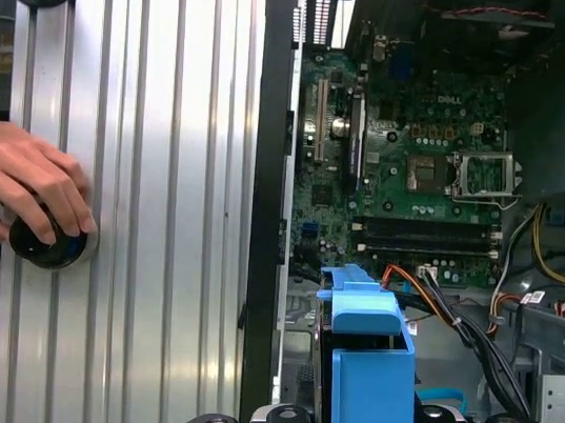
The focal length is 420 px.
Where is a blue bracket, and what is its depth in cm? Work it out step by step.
Location: (374, 380)
Edge pixels: (333, 364), (413, 358)
Size in the image = √((413 − 333)² + (364 − 358)²) = 80 px
Actual size ≈ 2.1 cm
Depth = focal length × actual size / size in the image = 420 × 2.1 / 80 = 11.0 cm
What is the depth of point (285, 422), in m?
0.11
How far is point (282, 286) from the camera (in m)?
0.29
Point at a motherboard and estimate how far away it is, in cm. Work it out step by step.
Location: (387, 129)
Edge pixels: (394, 263), (407, 67)
Size in the image = √((407 − 394)² + (263 − 67)²) = 196 px
Actual size ≈ 21.0 cm
Depth = focal length × actual size / size in the image = 420 × 21.0 / 196 = 45.0 cm
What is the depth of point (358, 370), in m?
0.11
